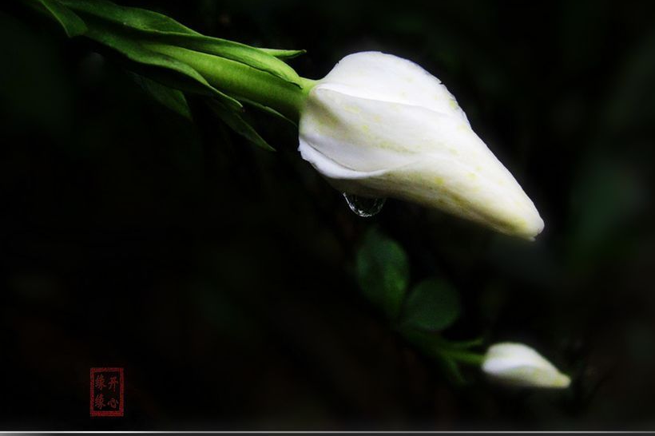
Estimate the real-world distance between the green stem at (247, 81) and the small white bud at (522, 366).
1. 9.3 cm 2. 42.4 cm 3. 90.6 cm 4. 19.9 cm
1. 9.3 cm

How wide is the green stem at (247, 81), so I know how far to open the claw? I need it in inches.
0.2 in.

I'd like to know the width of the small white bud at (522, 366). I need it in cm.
0.8 cm.

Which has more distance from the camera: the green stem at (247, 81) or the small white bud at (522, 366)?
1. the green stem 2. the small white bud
2. the small white bud

